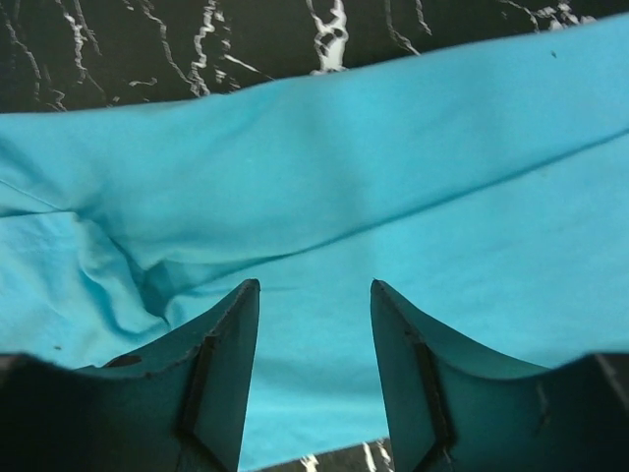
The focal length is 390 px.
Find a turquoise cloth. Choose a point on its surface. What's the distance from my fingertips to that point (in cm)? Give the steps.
Where the fingertips would meet: at (313, 290), depth ≈ 14.9 cm
Turquoise cloth: at (459, 174), depth ≈ 20.8 cm
Forward = object depth - fingertip depth = 20.8 - 14.9 = 5.9 cm
Right of the fingertips ≈ 7.8 cm
Down from the fingertips ≈ -5.5 cm
Straight-line distance = sqrt(forward^2 + right^2 + down^2) = sqrt(5.9^2 + 7.8^2 + (-5.5)^2) = 11.2 cm
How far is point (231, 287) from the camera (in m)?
0.21
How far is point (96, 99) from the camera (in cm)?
20.0
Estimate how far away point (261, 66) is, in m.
0.20
